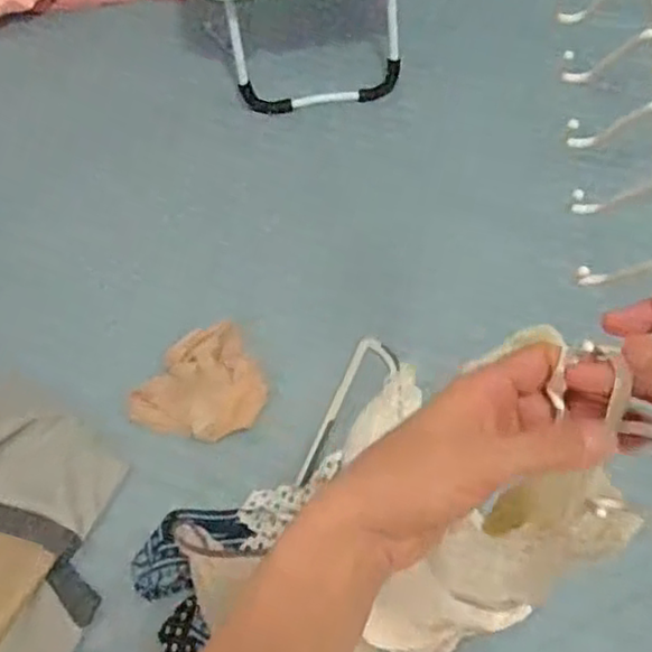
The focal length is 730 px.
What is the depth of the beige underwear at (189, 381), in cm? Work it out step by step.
Opposite edges: (128, 396), (267, 395)
Physical span ≈ 18.3 cm
Span in pixels = √((267 - 128)² + (396 - 395)²) = 139 px
Depth = focal length × physical span / span in pixels = 730 × 18.3 / 139 = 96.1 cm
